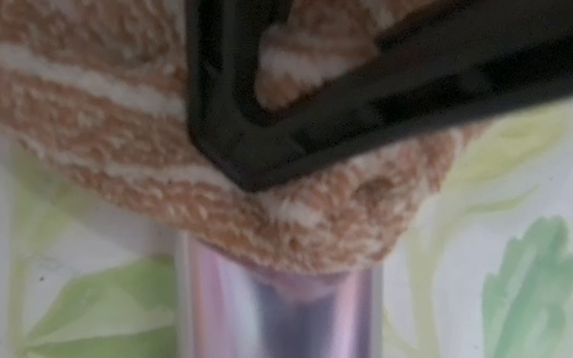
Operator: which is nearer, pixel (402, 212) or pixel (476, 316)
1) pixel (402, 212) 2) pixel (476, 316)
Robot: 1
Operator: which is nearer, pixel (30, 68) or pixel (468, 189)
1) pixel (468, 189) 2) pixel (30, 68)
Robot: 2
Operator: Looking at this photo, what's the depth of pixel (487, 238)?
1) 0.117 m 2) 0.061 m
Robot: 1
